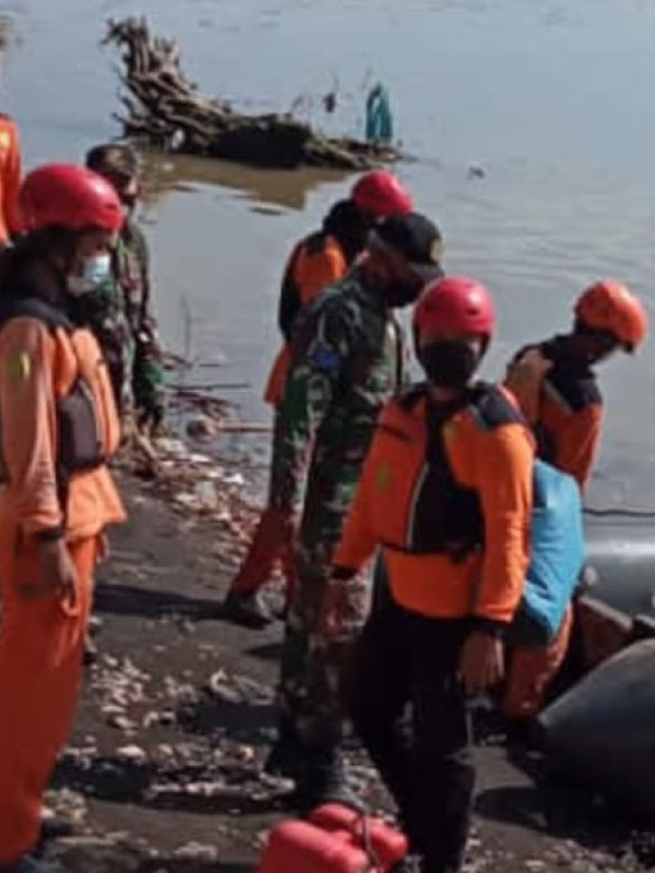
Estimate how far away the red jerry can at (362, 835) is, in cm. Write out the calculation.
Endpoints: (325, 803), (402, 863)
Physical span ≈ 21.5 cm
Apparent span = √((402 - 325)² + (863 - 803)²) = 98 px
Focal length ≈ 2380 px
Distance = focal length × physical span / apparent span = 2380 × 21.5 / 98 = 522.1 cm
